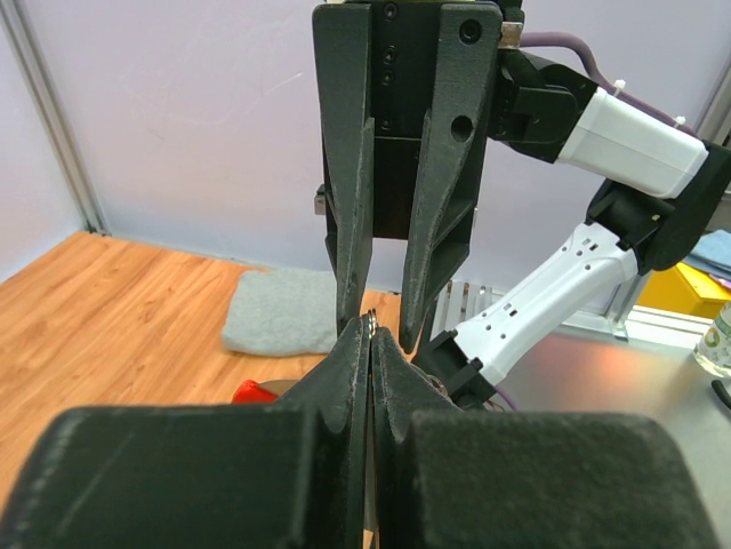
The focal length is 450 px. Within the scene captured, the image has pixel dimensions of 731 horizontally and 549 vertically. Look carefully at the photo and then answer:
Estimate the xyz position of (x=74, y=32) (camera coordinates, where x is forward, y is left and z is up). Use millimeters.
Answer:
(695, 470, 388)

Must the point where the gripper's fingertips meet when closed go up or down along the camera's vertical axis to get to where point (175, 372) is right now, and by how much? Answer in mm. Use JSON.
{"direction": "down", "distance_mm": 113}

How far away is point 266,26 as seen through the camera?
0.63 meters

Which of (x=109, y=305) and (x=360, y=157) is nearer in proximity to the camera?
(x=360, y=157)

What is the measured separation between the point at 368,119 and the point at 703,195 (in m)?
0.37

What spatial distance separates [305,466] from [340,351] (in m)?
0.08

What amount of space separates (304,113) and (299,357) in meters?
0.37

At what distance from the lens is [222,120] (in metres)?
0.73

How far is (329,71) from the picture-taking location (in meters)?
0.16

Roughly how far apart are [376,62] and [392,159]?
1.56 inches

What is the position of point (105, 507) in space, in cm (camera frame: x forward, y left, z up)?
(3.0, 1.8, -1.6)

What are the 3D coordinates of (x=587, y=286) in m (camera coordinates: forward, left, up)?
(0.447, -0.216, -0.008)

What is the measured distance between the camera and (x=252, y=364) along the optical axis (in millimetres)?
641

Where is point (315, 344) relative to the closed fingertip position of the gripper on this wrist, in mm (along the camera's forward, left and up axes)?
(505, 82, -78)

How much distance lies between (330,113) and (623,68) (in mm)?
560

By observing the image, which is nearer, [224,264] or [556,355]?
[556,355]

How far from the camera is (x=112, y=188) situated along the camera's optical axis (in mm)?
865

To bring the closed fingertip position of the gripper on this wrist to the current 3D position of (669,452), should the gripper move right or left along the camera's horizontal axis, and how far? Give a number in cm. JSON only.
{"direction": "right", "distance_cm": 2.3}

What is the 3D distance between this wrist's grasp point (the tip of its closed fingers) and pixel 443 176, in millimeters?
62

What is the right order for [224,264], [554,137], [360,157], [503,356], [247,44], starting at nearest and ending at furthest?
1. [360,157]
2. [554,137]
3. [503,356]
4. [247,44]
5. [224,264]

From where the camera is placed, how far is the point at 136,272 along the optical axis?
2.585 feet

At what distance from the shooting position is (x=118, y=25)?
67.4 cm

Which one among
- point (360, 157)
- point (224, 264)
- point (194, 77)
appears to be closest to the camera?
point (360, 157)

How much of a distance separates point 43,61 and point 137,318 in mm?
461

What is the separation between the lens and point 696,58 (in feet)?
1.77

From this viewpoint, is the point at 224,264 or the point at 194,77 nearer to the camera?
the point at 194,77

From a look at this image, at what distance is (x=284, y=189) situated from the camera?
30.71 inches
